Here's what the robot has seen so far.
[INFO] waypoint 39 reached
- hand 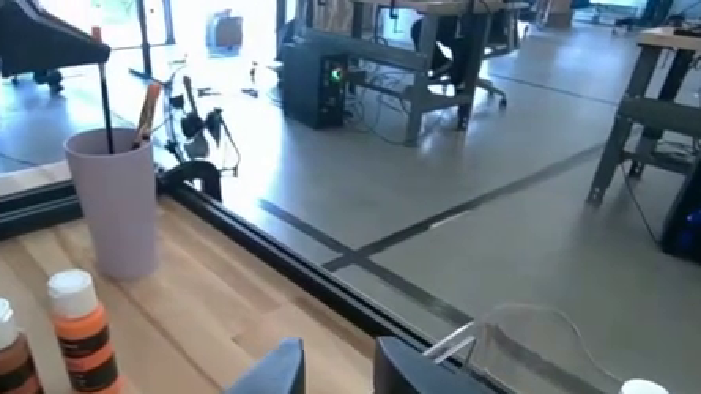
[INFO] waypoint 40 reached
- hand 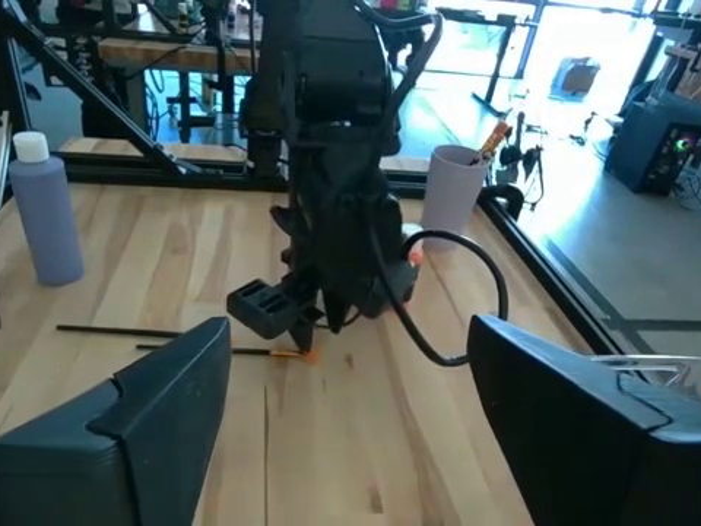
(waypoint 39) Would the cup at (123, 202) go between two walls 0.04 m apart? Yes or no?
no
